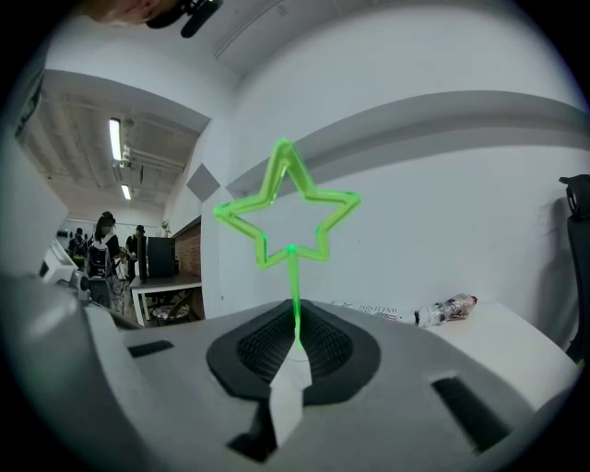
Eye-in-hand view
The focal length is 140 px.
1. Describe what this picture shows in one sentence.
A fisheye view from a gripper shows a green star outline on a stick held upright near a dark, ridged pad, with a white wall behind and people in a room to the left.
2. Tell me the distance from the viewpoint to the spot at pixel (x=325, y=264). Use inches. Tell me briefly.
About 23.5 in from the camera.
3. Depth estimate for the spot at pixel (x=184, y=249), please. Use inches. Tell me briefly.
It's roughly 82.4 in from the lens.
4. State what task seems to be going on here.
The gripper seems to be holding or handling a green star-shaped stick.
5. what is distance of the star seen at (x=287, y=207) to the camera
Use inches. Tell me briefly.
Approximately 29.4 in.
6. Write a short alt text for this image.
Wide-angle gripper view of a green star-shaped wand in front of a white wall.
